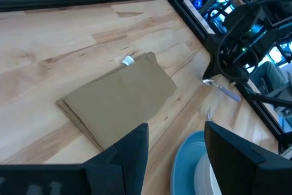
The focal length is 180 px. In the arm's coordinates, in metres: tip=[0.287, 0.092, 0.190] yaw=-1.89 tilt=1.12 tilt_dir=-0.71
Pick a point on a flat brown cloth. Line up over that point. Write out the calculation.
Flat brown cloth: pixel (120, 100)
Going straight down, the gripper lands at: (79, 181)
Error right in the image ≈ 0.030 m
Error up in the image ≈ 0.135 m
Image right, in the arm's axes = (cos(yaw), sin(yaw)) = (cos(-1.89), sin(-1.89)) = (-0.314, -0.949)
Image up, in the arm's axes = (-sin(yaw), cos(yaw)) = (0.949, -0.314)
Move = error right · image right + error up · image up = 0.030 · (-0.314, -0.949) + 0.135 · (0.949, -0.314) = (0.119, -0.071) m
New position = tip + move = (0.287, 0.092) + (0.119, -0.071) = (0.406, 0.021) m
Length of the move = √(0.119² + (-0.071)²) = 0.139 m
Lined up before moving (within 0.02 m)? 0.139 ≥ 0.02, so no
